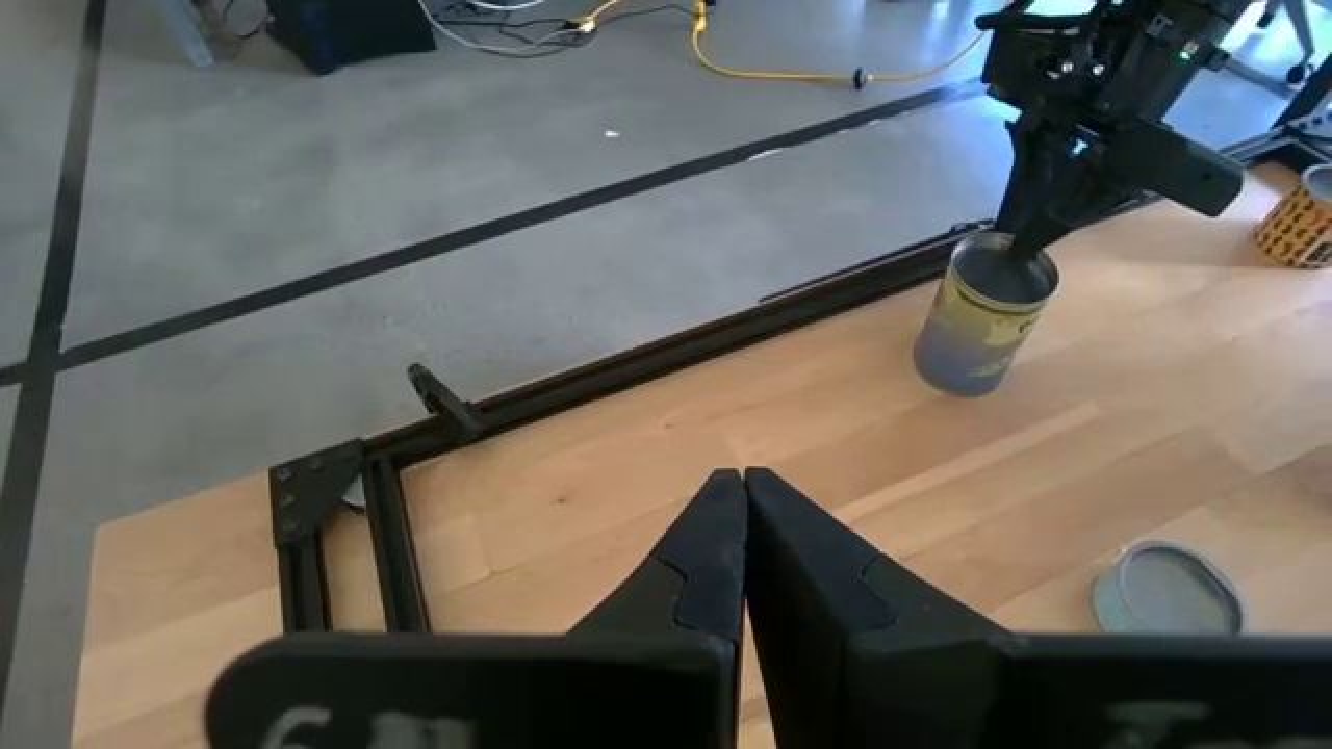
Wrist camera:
* **Euclidean distance the yellowish can at <1297, 225> to the silver-topped cylindrical can at <995, 290> (inches):** 13
* **the silver-topped cylindrical can at <995, 290> longest dimension (inches):** 4
* **the silver-topped cylindrical can at <995, 290> compared to the yellowish can at <1297, 225>, nearer:** silver-topped cylindrical can
